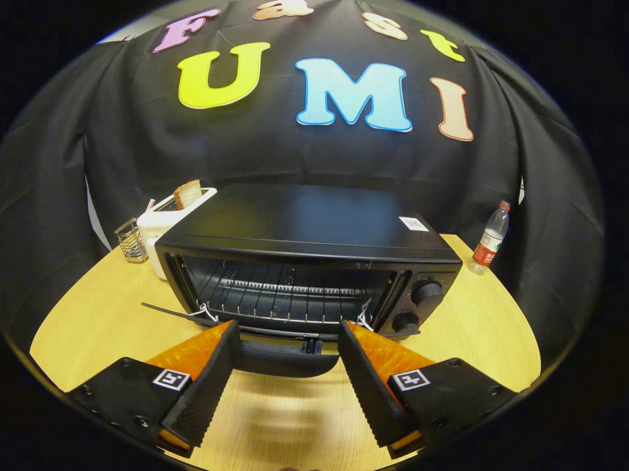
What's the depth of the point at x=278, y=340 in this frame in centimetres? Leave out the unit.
26.0
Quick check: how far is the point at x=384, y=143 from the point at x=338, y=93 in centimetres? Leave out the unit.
22.1
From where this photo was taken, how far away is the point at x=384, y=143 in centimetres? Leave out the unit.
54.7
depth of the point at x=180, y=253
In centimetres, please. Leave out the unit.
17.6
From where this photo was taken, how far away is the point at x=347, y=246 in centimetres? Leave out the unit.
18.9
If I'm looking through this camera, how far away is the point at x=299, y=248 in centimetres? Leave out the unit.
18.1
